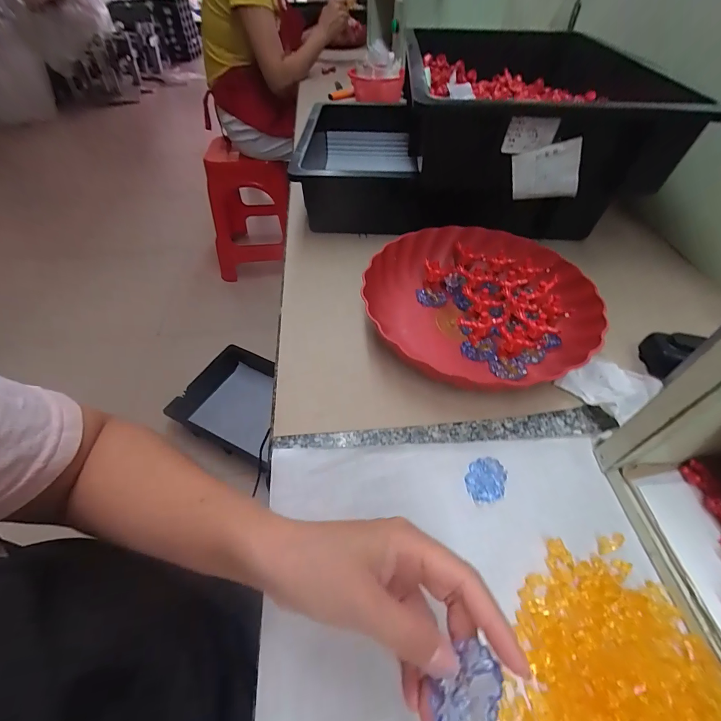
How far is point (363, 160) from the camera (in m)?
0.51
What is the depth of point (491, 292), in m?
0.36
